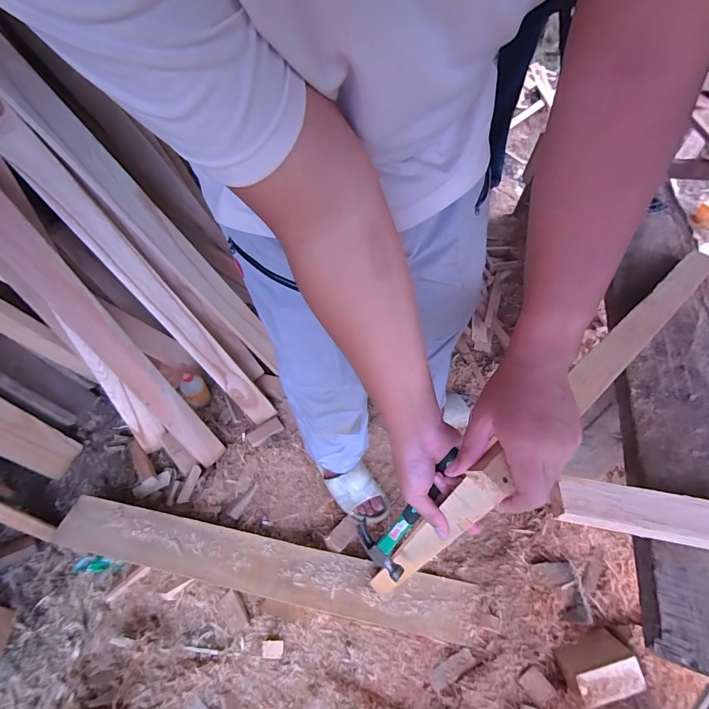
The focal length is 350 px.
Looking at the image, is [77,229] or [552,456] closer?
[552,456]

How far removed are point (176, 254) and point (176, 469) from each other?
61.3 centimetres

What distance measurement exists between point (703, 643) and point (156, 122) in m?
0.571

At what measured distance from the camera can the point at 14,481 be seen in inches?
36.28

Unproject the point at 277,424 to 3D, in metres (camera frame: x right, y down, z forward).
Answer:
(-0.248, 0.224, 1.096)

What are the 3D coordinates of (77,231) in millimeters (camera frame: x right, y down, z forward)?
(-647, -283, 797)

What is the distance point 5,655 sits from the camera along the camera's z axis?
0.717m

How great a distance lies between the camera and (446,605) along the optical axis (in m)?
0.762

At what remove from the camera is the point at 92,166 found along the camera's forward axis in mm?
780

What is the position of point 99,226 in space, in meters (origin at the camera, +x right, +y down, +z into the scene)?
(-0.596, -0.295, 0.802)

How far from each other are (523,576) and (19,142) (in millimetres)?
1415

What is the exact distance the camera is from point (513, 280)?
1532 millimetres

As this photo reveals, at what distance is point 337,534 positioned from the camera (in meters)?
0.868

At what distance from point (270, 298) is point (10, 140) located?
76.2 centimetres

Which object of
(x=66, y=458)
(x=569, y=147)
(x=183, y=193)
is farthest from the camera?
(x=183, y=193)

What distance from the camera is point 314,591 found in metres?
0.770

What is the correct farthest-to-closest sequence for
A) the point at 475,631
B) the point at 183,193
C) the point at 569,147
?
the point at 183,193
the point at 475,631
the point at 569,147

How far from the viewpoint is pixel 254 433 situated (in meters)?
1.064

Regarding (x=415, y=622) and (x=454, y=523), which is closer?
(x=454, y=523)

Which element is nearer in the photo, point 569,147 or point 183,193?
point 569,147

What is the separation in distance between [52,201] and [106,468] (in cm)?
72.2

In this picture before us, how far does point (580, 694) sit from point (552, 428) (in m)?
0.684

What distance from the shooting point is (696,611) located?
12.44 inches
